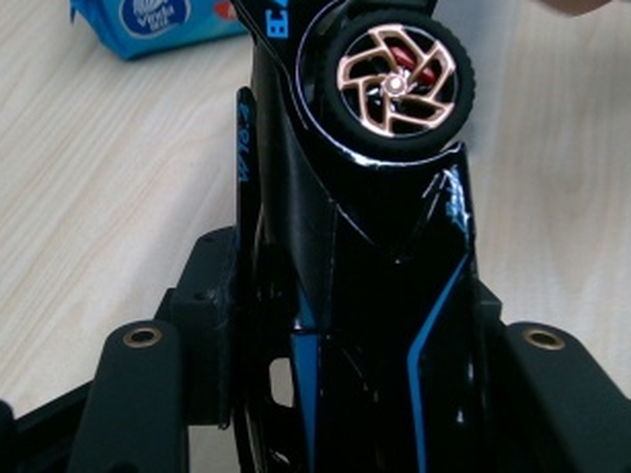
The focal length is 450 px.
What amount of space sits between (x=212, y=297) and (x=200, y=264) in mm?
12

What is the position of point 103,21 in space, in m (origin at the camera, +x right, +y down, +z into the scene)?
(-0.113, -0.114, 0.226)

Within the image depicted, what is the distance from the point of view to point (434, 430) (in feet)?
0.227

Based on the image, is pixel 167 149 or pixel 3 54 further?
pixel 3 54

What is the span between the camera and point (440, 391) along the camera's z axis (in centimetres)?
7.0

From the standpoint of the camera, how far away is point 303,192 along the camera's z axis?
0.238 ft

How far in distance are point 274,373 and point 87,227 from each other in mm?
158

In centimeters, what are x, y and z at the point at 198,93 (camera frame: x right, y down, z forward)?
(-6.4, -7.8, 23.9)

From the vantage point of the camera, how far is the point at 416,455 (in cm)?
6.9

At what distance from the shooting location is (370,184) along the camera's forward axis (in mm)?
71

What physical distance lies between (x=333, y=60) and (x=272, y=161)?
0.019 metres

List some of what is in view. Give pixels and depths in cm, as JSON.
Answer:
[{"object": "black toy car", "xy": [375, 221], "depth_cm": 7.1}]

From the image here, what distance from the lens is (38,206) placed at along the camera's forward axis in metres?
0.201

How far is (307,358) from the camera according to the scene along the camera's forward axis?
7.1cm

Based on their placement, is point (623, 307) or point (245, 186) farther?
point (623, 307)

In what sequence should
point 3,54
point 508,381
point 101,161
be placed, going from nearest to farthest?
1. point 508,381
2. point 101,161
3. point 3,54

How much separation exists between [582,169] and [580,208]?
0.022 m

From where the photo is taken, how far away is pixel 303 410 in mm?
72
